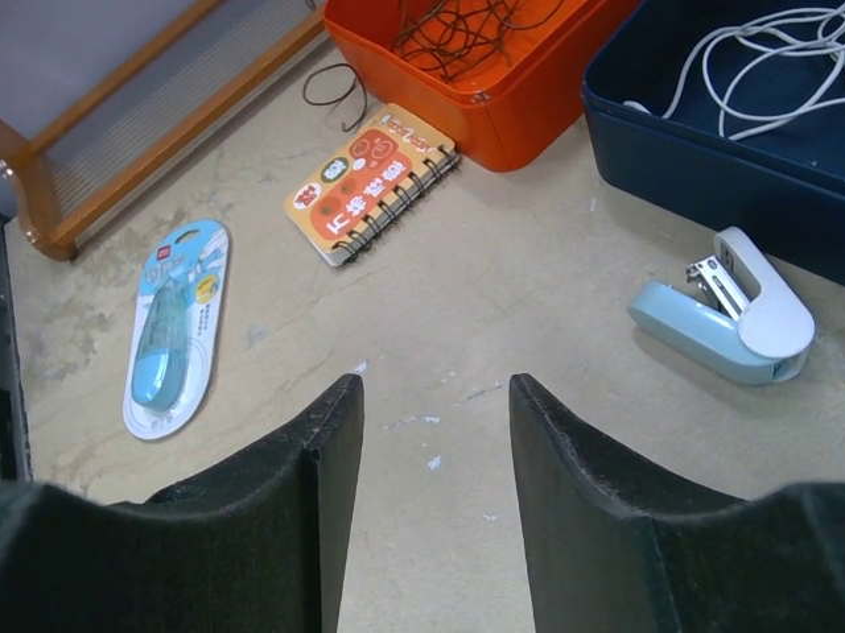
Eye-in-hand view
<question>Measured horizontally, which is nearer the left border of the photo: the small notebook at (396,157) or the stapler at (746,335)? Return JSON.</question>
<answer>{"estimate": "the small notebook"}</answer>
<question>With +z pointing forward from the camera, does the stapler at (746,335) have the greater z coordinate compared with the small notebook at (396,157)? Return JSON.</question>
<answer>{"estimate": "no"}</answer>
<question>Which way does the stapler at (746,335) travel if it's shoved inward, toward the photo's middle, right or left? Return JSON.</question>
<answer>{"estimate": "left"}</answer>
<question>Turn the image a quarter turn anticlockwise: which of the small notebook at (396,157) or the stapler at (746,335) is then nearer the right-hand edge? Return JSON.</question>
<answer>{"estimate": "the stapler"}</answer>
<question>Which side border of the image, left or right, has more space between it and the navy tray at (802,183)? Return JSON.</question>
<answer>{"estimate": "left"}</answer>
